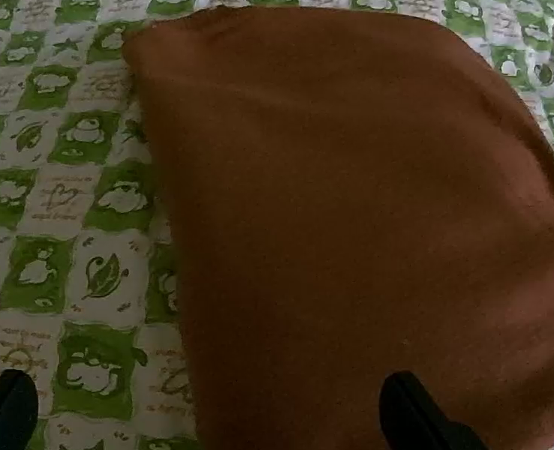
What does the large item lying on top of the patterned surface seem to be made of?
It seems to be made of soft woven or knitted fabric.

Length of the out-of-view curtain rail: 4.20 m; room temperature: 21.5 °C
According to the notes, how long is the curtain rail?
4.20 m

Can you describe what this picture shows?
A plain reddish-brown piece of fabric lies on a green and white checked cloth printed with cartoon animals and leaves, with dark gripper tips showing at the bottom edge.

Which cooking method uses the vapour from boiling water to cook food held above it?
Steaming

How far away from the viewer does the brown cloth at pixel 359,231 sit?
0.190 metres

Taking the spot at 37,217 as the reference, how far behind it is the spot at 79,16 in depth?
0.089 metres

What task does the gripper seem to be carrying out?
Probably folding or handling laundry

